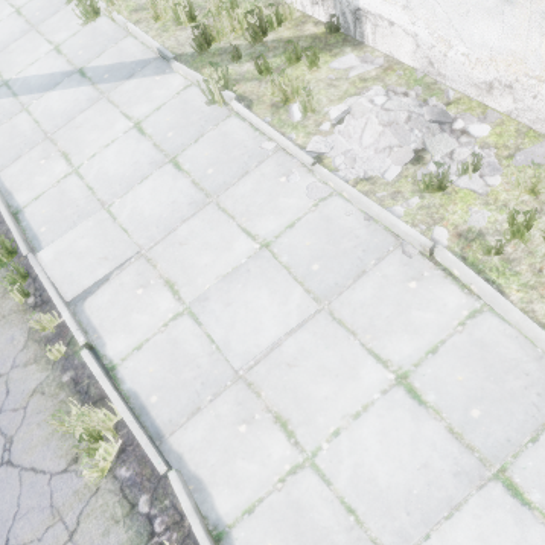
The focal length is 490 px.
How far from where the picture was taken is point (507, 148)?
4.99 meters

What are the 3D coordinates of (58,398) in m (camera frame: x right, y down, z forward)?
(-2.13, 1.27, 4.80)

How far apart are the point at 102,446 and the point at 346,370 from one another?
2203 millimetres

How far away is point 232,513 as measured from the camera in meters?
3.73

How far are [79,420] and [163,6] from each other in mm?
6563

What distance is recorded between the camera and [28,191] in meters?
6.76

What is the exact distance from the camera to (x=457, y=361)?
12.9 feet

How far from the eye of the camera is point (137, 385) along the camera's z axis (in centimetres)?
463

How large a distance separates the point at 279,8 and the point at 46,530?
268 inches

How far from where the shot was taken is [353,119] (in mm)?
5591

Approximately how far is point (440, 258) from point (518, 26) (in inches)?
83.4

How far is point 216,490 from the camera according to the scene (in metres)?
3.86

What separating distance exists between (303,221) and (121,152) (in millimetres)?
2912

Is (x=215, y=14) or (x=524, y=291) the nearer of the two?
(x=524, y=291)

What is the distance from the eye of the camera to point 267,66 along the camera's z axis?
6.57 m

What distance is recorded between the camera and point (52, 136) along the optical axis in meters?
7.30

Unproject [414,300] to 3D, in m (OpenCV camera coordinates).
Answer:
(1.28, 0.27, 4.34)

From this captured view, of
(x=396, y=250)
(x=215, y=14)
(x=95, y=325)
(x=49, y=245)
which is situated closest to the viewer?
(x=396, y=250)

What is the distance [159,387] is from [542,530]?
3.34 meters

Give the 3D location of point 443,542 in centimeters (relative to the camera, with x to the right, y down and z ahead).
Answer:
(122, 192, 322)

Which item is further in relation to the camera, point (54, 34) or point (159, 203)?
point (54, 34)

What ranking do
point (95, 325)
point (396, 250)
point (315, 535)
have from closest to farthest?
point (315, 535), point (396, 250), point (95, 325)

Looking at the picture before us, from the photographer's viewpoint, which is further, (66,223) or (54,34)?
(54,34)
